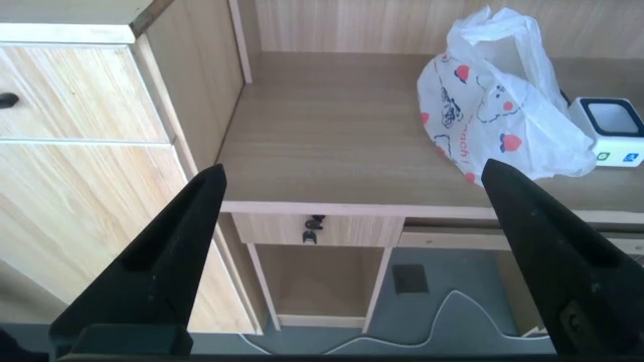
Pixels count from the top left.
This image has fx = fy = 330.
- pixel 464,42 distance to camera: 49.2 centimetres
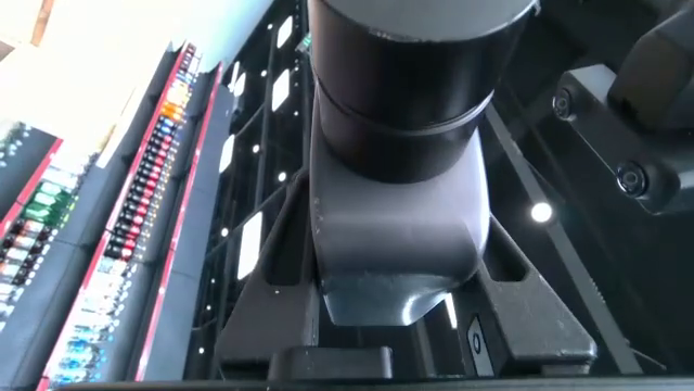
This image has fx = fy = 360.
- pixel 118,95 distance to camera: 83.7 centimetres
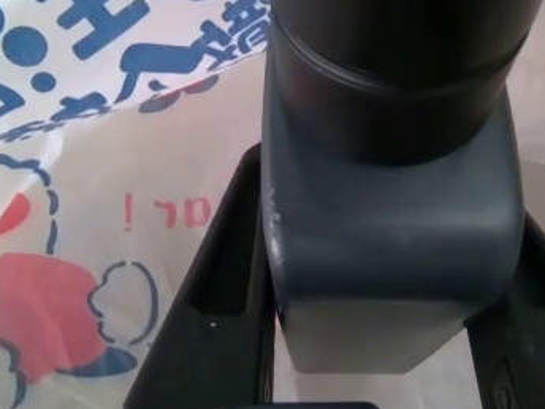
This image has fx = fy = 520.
- pixel 29,145 distance to camera: 18.0 centimetres
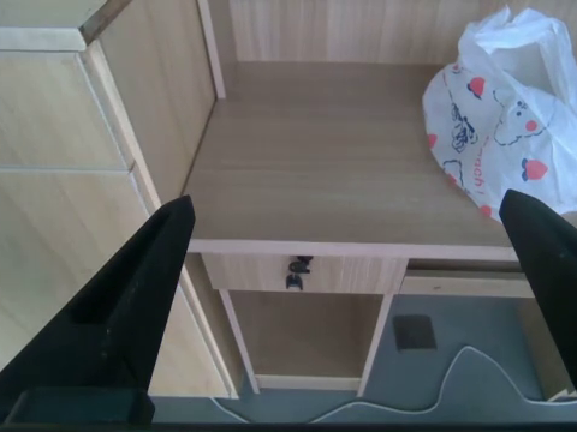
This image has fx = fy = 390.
- pixel 498,24 distance to camera: 54.4 centimetres
